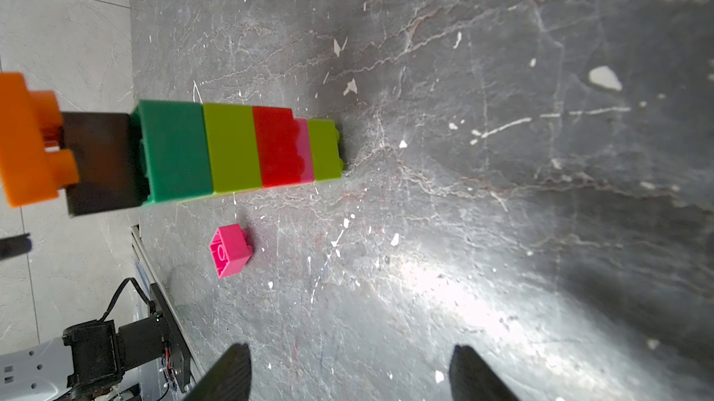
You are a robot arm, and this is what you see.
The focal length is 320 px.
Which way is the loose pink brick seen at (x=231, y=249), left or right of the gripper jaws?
Left.
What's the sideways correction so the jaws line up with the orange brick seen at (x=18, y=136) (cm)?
Left 8.8 centimetres.
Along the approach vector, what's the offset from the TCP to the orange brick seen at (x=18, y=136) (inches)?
0.6 inches.
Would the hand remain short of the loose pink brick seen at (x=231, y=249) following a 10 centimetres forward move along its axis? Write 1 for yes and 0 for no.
1
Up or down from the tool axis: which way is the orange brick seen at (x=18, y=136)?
Up.
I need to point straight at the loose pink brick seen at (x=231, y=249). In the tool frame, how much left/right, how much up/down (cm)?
Left 10.7 centimetres, then down 8.0 centimetres.
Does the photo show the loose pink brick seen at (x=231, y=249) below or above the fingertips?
Above.
